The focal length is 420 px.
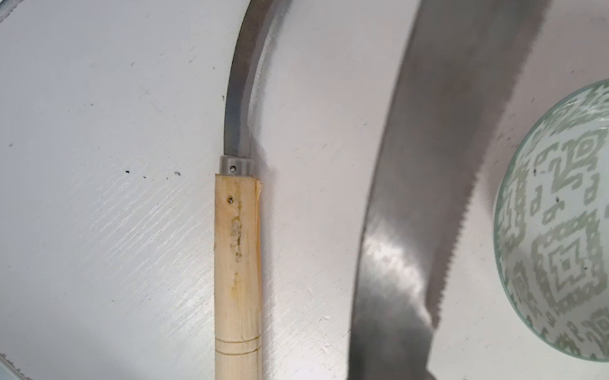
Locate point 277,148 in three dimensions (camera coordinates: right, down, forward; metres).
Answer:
(-0.012, -0.020, 0.238)

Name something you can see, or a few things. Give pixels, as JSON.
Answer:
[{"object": "sickle", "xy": [440, 133]}]

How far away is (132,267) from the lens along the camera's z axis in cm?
24.6

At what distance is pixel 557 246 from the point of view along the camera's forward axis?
211 millimetres

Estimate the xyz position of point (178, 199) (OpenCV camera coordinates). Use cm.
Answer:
(-6.6, 0.7, 24.3)

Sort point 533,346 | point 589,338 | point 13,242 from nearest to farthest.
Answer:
point 589,338 → point 533,346 → point 13,242

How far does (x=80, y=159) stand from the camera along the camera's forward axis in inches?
9.70

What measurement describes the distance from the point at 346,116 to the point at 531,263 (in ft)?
0.406

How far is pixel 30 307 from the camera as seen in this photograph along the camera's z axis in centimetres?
25.1

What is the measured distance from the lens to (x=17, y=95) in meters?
0.247

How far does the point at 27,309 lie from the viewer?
25.1 centimetres

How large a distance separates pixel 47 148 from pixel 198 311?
0.372 ft

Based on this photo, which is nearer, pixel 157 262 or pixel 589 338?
pixel 589 338

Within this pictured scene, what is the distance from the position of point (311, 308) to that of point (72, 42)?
0.181 metres

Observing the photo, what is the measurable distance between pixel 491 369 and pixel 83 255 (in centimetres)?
24.1

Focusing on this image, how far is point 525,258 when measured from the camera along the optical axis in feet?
0.681

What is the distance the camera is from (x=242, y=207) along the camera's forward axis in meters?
0.219

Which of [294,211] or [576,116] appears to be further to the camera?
[294,211]
